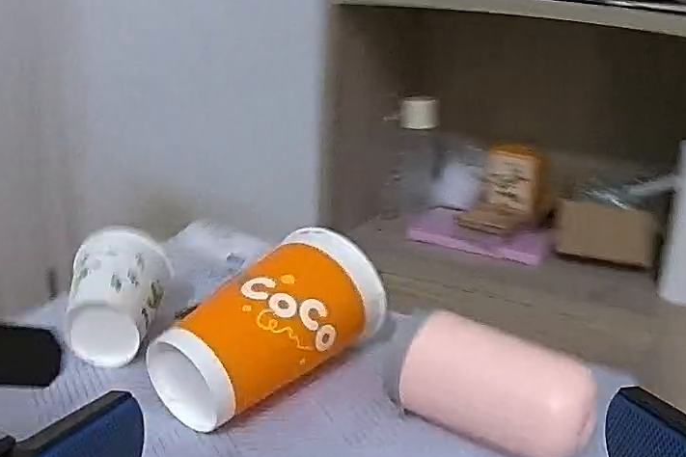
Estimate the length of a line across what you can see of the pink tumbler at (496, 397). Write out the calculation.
Real size ≈ 6.1 cm
Edges: (480, 443), (518, 338)
Size in pixels = sqrt((518 - 480)^2 + (443 - 338)^2) = 112 px
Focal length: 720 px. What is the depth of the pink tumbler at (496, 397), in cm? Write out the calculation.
Distance = focal length * real size / size in pixels = 720 * 6.1 / 112 = 39.2 cm
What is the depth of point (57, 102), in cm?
146.6
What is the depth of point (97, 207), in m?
1.575
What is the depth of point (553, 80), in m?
0.960
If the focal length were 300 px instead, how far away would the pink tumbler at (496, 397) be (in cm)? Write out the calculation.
Distance = focal length * real size / size in pixels = 300 * 6.1 / 112 = 16.3 cm
